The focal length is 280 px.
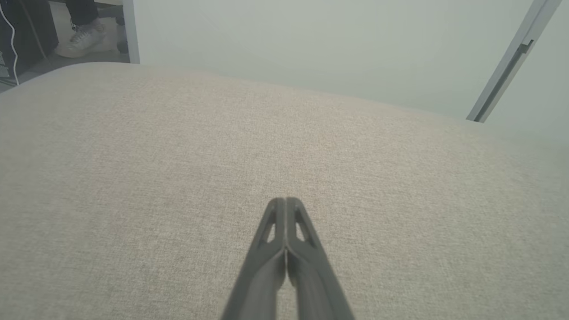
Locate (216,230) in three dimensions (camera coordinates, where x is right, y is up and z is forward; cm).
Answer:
(-4.9, -5.1, 20.2)

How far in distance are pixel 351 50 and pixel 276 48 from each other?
19.0cm

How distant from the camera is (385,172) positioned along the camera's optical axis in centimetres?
28.4

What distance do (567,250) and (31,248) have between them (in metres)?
0.43

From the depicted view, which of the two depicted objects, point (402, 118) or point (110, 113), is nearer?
point (110, 113)

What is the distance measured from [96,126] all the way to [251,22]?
510 mm

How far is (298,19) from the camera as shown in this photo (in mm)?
671

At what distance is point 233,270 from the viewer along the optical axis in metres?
0.18

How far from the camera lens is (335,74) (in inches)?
29.36

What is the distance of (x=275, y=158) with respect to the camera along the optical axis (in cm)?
27.6

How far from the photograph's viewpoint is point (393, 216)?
23.6 cm

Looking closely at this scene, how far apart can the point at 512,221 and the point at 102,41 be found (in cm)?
208.8

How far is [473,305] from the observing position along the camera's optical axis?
0.617 feet

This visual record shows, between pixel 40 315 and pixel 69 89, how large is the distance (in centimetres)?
29.4

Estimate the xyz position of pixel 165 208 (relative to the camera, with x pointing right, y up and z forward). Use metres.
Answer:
(-0.090, -0.037, 0.210)

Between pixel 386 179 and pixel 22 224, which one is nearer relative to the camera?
pixel 22 224

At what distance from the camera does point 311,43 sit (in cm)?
70.3

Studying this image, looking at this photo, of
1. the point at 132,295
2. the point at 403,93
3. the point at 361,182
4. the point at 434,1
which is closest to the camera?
the point at 132,295

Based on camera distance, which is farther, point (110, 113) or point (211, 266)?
point (110, 113)

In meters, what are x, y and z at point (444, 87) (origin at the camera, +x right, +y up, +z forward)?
(0.436, 0.199, 0.751)

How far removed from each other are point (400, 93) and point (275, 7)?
1.317 ft

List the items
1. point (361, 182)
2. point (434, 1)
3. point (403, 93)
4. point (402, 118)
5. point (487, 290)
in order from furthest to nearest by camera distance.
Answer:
point (403, 93), point (434, 1), point (402, 118), point (361, 182), point (487, 290)

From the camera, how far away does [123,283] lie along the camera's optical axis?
166 mm
